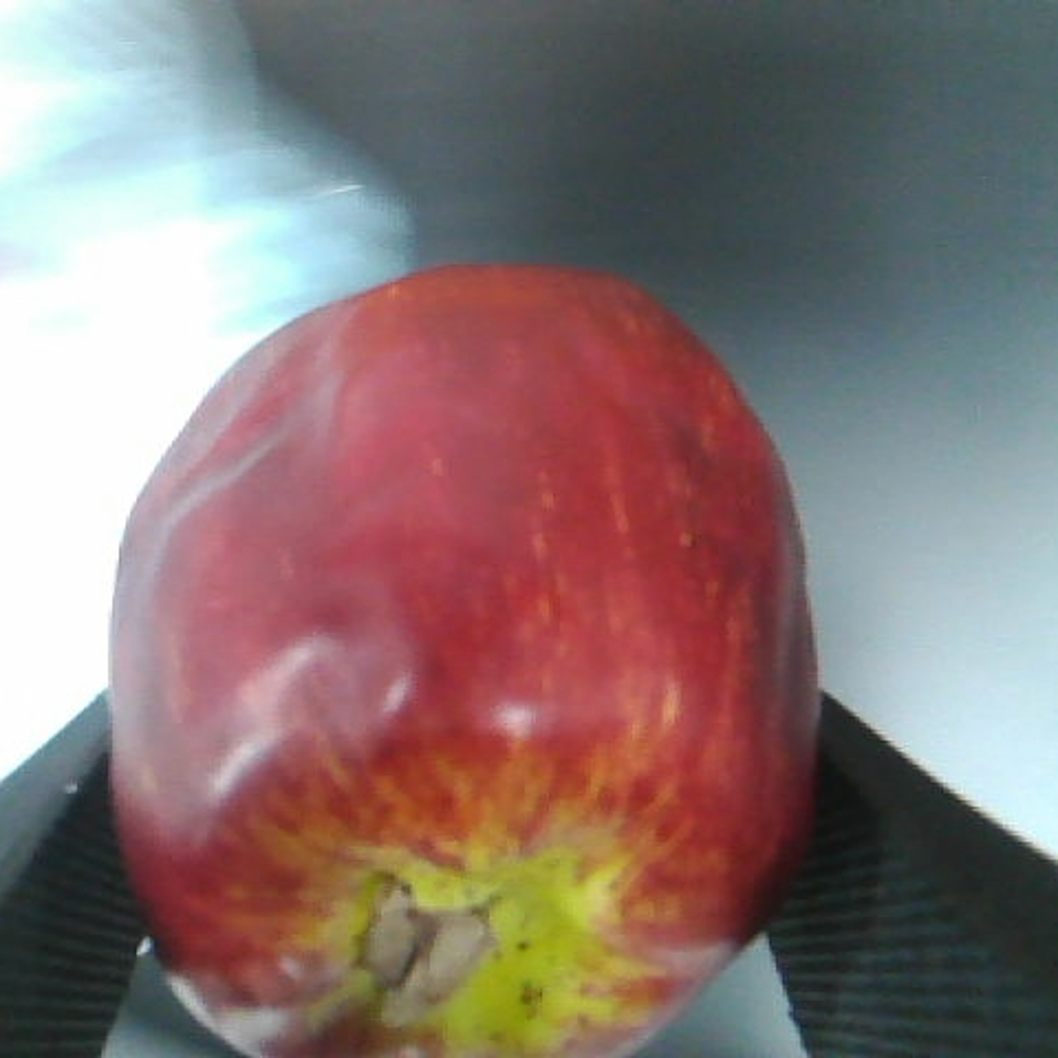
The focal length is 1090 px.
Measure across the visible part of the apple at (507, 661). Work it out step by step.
True size ≈ 6.3 cm
Endpoints: (111, 661), (814, 661)
Size in pixels = 814 - 111 = 703 px
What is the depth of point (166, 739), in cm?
8.6
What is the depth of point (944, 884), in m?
0.08
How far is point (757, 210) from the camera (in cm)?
24.9
